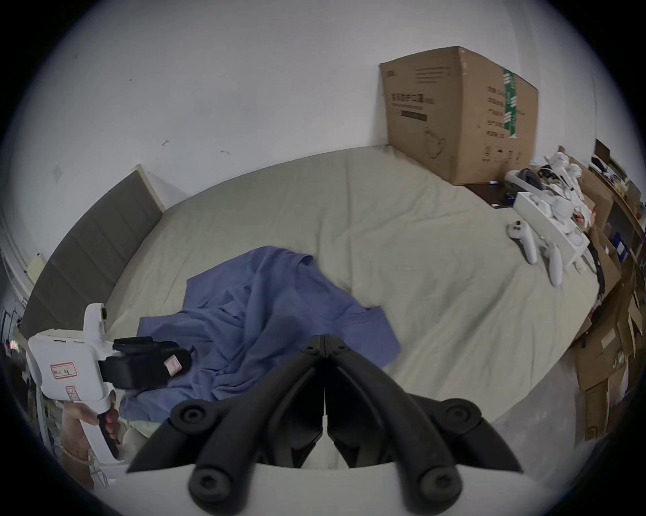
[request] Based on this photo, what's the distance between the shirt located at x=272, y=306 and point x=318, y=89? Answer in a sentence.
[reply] A straight line from the shirt located at x=272, y=306 to point x=318, y=89 would be 40.0 inches long.
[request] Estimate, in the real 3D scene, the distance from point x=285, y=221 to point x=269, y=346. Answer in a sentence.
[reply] The vector from point x=285, y=221 to point x=269, y=346 has a length of 14.1 inches.
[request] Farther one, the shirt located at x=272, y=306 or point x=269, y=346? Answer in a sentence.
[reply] Of the pair the shirt located at x=272, y=306 and point x=269, y=346, the one farther out is the shirt located at x=272, y=306.
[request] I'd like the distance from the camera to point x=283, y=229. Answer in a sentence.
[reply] The scene depth at point x=283, y=229 is 19.2 inches.
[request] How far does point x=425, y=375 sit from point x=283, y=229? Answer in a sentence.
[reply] Between point x=283, y=229 and point x=425, y=375, the distance is 17.4 inches.
